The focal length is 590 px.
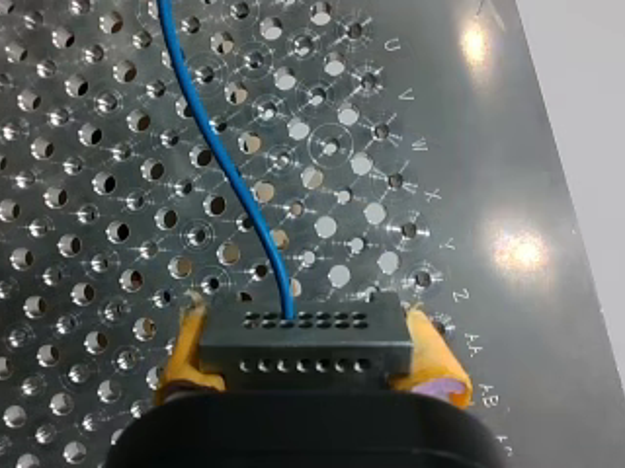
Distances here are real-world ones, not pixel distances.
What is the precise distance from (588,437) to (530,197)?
0.094 meters

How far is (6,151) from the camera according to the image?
23.2cm

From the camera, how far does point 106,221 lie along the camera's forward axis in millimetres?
231

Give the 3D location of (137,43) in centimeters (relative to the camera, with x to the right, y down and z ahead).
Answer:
(-6.9, -7.5, 23.3)

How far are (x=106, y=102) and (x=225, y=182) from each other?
0.057m

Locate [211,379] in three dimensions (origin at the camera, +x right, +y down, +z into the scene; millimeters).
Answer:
(-19, 27, 107)

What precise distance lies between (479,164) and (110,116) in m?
0.145

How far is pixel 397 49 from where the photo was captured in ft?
0.753

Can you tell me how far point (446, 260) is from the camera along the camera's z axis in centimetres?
22.7

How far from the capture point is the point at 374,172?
0.229 m

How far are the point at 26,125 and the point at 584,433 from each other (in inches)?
9.73

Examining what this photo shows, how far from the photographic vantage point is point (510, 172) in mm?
228

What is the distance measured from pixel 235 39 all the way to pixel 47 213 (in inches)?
3.97

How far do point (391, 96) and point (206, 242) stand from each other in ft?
0.301

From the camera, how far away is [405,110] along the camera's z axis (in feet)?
0.751

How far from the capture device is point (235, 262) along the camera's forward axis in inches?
9.03

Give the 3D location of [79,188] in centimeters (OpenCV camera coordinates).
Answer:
(-9.2, -1.8, 23.1)

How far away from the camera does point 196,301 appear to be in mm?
229
